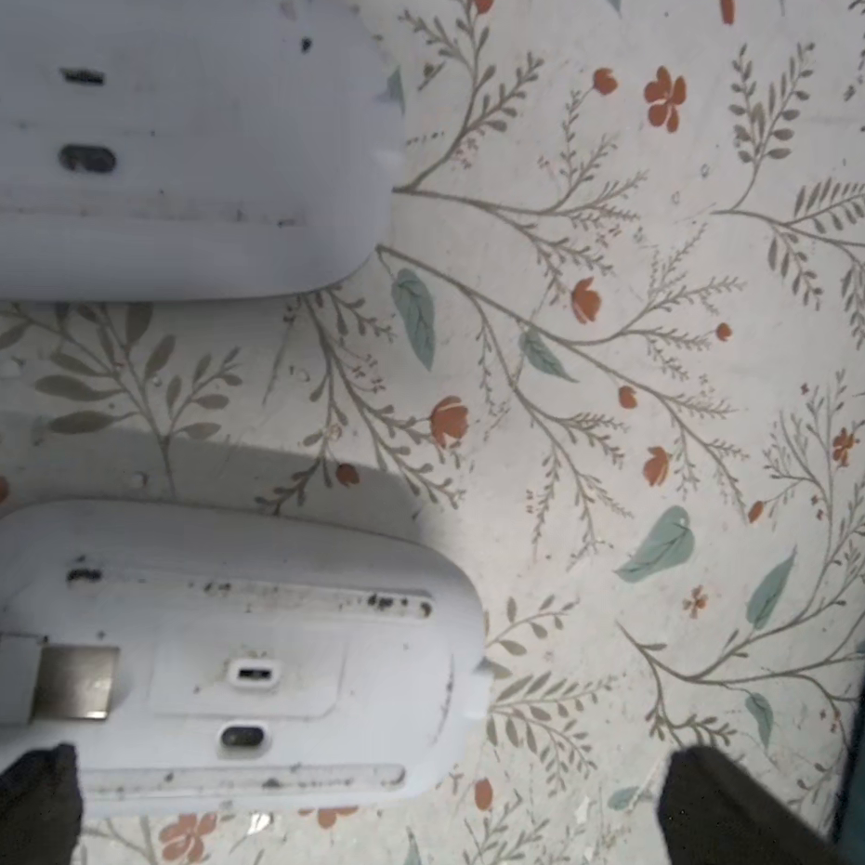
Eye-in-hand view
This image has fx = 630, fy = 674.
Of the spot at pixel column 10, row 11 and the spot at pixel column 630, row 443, the spot at pixel column 10, row 11 is higher.
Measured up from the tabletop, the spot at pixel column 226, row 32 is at 26 mm.
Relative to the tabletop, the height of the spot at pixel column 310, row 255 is 24 mm.
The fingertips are 56 mm off the tabletop.
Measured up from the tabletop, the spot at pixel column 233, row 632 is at 24 mm.
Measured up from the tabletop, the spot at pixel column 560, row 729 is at 0 mm.
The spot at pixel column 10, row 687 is 23 mm above the tabletop.
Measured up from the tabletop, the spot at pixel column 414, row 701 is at 27 mm.
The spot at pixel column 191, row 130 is 26 mm above the tabletop.
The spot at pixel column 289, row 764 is 26 mm above the tabletop.
